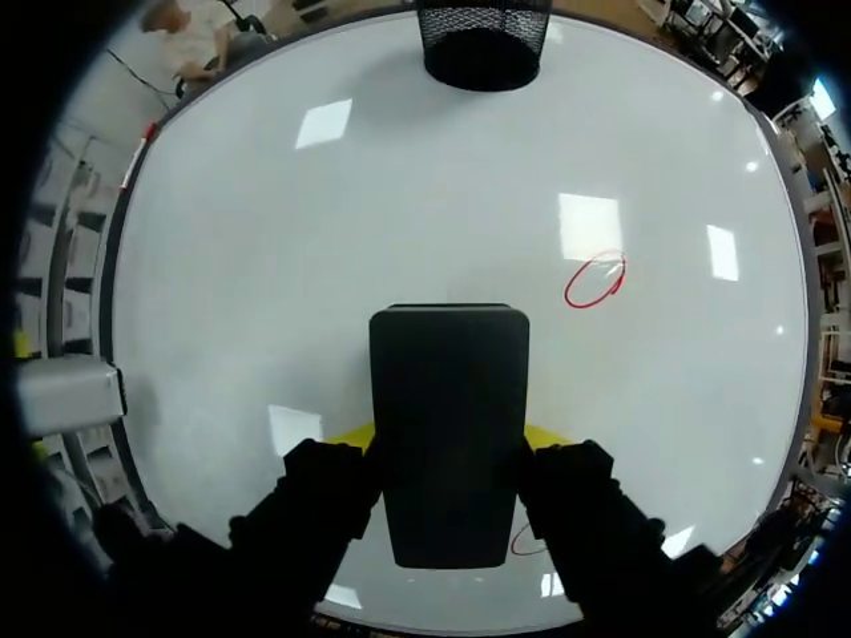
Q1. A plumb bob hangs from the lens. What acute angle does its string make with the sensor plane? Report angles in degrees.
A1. 82

